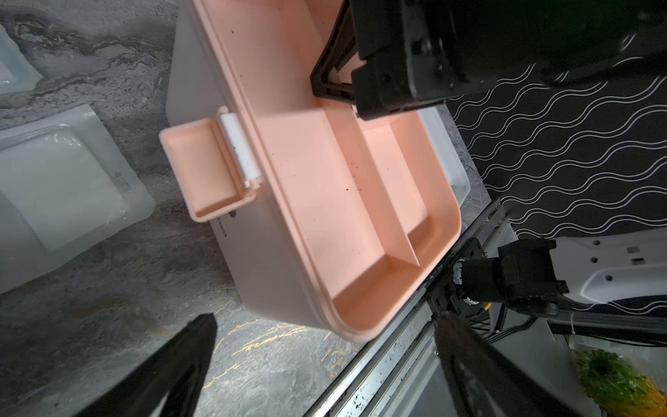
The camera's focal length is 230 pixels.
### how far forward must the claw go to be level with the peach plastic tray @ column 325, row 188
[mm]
96

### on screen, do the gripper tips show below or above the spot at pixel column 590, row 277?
below

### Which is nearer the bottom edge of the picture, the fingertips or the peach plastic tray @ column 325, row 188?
the fingertips

